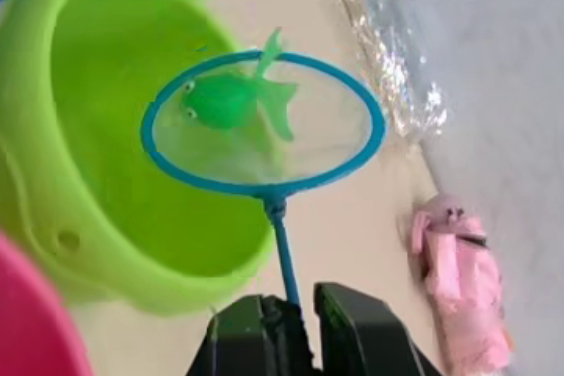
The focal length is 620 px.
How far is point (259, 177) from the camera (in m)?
0.17
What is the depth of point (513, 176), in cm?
60.4
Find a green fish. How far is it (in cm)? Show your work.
Location: (220, 101)
Edges: (197, 79), (296, 86)
Apparent size = √((296 - 197)² + (86 - 79)²) = 99 px
Real size ≈ 3.1 cm
Distance from the camera = focal length · real size / apparent size = 620 · 3.1 / 99 = 19.4 cm
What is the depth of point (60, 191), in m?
0.16
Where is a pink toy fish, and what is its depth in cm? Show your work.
Location: (461, 268)
Edges: (435, 196), (489, 371)
Apparent size = √((489 - 435)² + (371 - 196)²) = 183 px
Real size ≈ 17.3 cm
Distance from the camera = focal length · real size / apparent size = 620 · 17.3 / 183 = 58.6 cm
